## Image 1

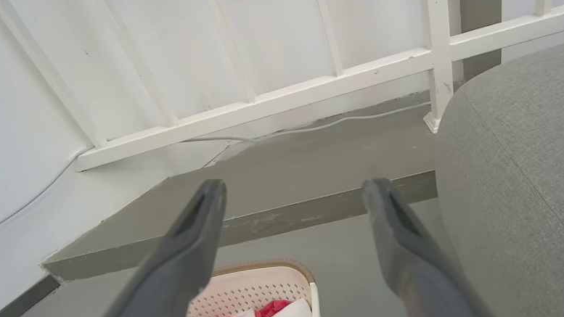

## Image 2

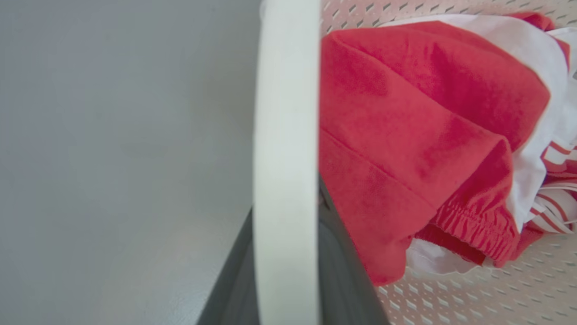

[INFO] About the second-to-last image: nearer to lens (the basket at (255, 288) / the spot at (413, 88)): The basket at (255, 288).
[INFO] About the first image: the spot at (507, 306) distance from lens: 11.9 inches.
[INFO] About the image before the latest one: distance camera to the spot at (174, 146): 40.7 inches.
